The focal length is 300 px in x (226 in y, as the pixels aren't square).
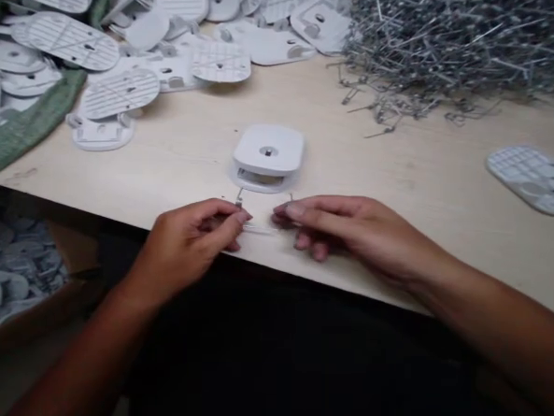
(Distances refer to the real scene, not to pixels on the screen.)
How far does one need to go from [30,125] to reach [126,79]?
0.519 ft

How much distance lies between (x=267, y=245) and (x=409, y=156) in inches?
9.72

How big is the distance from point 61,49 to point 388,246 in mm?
523

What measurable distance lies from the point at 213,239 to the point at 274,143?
169 mm

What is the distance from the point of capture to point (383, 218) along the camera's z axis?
29.1 cm

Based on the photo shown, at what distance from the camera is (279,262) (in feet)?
1.213

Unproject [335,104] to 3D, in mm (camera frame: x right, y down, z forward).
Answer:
(87, -202, 428)

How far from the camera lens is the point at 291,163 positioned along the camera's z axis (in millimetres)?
347

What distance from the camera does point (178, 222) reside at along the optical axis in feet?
0.903

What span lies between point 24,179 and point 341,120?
45.1 centimetres

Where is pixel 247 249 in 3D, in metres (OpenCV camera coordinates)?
(-0.038, 0.063, 0.372)

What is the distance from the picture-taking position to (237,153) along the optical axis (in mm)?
334

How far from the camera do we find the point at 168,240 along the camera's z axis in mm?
269

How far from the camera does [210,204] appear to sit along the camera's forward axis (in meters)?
0.295

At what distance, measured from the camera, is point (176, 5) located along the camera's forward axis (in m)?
0.382

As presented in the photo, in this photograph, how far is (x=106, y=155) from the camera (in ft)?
1.198

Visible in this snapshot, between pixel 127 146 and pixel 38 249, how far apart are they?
63.3 cm

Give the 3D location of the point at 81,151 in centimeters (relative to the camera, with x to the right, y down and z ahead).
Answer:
(-26.9, -9.9, 36.0)
